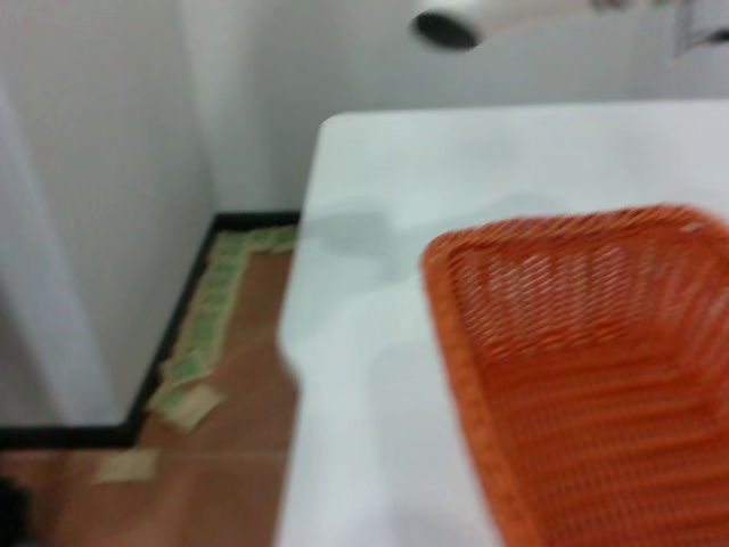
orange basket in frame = True.
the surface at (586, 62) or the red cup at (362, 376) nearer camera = Not in view.
